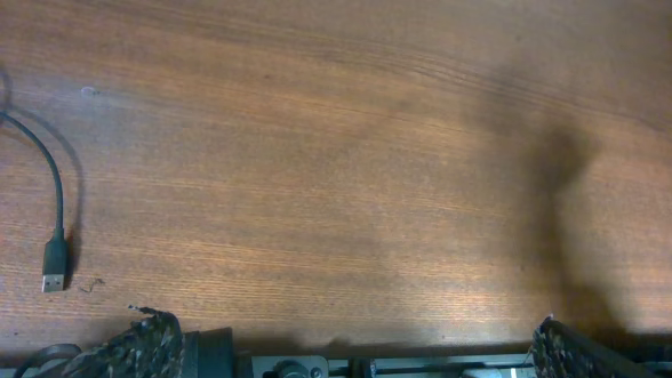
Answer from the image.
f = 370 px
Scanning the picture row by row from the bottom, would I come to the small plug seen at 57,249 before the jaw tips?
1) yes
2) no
2)
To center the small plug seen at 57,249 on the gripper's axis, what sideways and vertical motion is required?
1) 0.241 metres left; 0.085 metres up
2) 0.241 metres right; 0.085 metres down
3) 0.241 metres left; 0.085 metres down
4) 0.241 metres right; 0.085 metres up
3)
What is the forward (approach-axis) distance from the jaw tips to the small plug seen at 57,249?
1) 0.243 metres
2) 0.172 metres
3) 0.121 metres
2)
